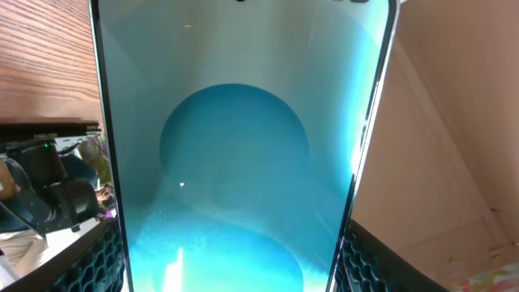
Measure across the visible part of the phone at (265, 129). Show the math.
Physical size ≈ 7.0 cm
Edges: (106, 129), (371, 129)
Size in pixels = 371 - 106 = 265 px
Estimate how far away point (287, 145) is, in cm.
7.8
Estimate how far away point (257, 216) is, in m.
0.086
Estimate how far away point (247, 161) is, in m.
0.080
